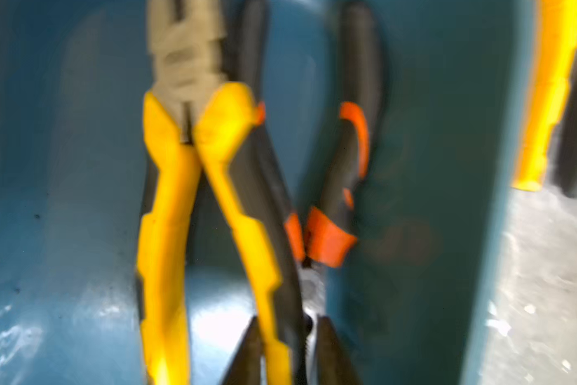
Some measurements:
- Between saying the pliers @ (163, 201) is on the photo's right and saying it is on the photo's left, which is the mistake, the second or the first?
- the first
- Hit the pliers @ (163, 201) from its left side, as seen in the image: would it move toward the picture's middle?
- yes
